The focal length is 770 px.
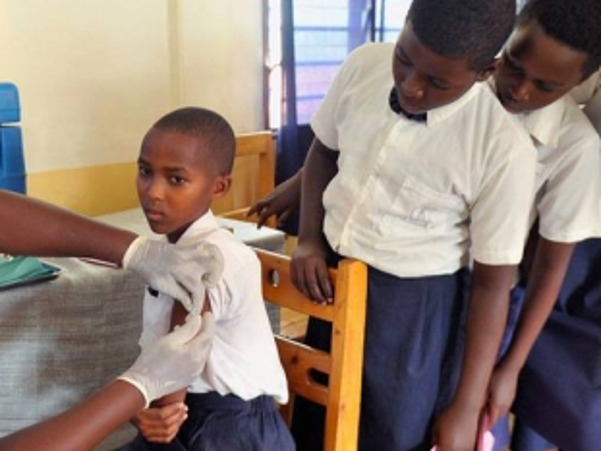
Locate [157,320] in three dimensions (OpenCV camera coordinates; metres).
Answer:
(-0.22, 0.14, 1.16)

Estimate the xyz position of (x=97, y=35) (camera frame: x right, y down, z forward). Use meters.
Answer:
(-0.61, -0.57, 2.29)

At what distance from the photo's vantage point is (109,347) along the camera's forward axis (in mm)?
1512

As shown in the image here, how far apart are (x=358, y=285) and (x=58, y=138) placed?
1396 millimetres

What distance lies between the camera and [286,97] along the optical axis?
9.42ft

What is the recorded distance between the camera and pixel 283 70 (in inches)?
112

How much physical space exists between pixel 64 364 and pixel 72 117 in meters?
1.02

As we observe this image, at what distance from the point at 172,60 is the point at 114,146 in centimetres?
36

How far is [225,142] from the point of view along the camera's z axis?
1228 mm

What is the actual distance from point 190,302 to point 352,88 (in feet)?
1.55

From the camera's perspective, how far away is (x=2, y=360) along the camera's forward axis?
1.39 m

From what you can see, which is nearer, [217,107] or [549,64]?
[549,64]

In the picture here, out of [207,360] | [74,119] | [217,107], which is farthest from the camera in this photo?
[217,107]

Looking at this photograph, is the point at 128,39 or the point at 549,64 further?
the point at 128,39

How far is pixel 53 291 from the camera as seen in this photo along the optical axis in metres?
1.41

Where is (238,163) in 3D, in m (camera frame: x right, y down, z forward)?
(-0.22, -0.22, 2.78)

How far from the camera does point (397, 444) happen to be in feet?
4.13

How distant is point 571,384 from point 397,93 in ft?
2.16

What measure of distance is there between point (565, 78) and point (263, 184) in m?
1.45

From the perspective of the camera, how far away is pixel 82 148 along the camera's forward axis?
2.31m

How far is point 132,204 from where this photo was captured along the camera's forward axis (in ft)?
8.16

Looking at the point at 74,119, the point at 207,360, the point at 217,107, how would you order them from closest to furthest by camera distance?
1. the point at 207,360
2. the point at 74,119
3. the point at 217,107

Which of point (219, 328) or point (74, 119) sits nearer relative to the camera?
point (219, 328)
